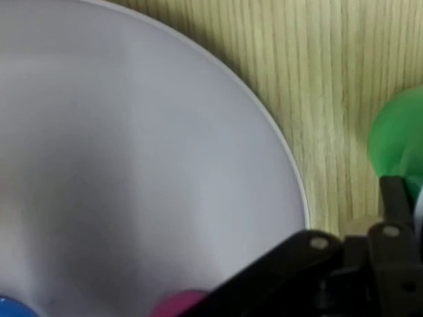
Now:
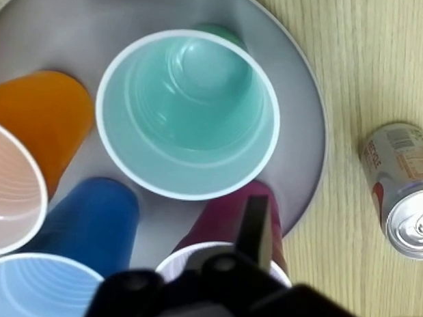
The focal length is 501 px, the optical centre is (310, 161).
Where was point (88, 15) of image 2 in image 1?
out of view
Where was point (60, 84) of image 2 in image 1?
out of view
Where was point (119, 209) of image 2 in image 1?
out of view
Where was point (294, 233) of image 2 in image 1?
out of view
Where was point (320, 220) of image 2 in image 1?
out of view
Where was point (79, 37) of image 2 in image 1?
out of view
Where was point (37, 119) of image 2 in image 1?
out of view
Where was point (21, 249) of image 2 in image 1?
out of view
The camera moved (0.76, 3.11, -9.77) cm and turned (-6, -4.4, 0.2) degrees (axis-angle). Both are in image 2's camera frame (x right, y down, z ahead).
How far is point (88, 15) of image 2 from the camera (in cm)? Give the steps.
Match in image 1: out of view, so can't triangulate
Depth by eye ≈ 34.7 cm
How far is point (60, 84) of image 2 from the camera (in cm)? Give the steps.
Match in image 1: out of view, so can't triangulate
Depth by eye ≈ 33.7 cm
